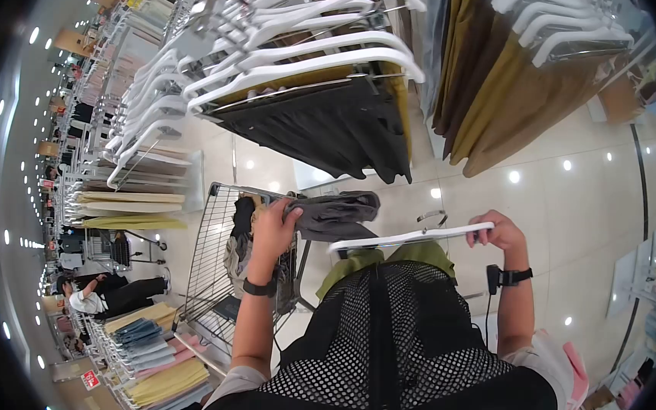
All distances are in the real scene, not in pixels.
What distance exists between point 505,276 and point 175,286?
289.3cm

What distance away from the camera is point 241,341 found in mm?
401

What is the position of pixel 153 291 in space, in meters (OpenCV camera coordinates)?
(-2.132, 1.063, 2.142)

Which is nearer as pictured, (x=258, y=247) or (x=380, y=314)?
(x=380, y=314)

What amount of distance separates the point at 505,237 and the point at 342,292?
36.4 centimetres

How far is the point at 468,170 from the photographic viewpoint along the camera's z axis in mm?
883

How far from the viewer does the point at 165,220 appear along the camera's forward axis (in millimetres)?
1586

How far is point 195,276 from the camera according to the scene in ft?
3.28

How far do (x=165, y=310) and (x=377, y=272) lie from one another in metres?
2.33

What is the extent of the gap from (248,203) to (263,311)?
0.81m

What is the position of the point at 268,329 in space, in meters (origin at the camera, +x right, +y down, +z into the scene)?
(-0.128, 0.264, 0.440)

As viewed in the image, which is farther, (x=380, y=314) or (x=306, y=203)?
(x=306, y=203)

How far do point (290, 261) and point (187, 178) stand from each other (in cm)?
167.7

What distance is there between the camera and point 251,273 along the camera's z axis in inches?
17.16

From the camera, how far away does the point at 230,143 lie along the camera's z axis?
1.87 m

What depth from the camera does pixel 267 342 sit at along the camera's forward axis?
430 millimetres

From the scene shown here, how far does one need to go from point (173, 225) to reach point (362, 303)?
188.6 cm

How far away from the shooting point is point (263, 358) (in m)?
0.41

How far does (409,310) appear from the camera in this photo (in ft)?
1.01

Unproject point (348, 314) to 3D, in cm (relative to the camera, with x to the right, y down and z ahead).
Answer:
(3.0, 17.4, 34.3)
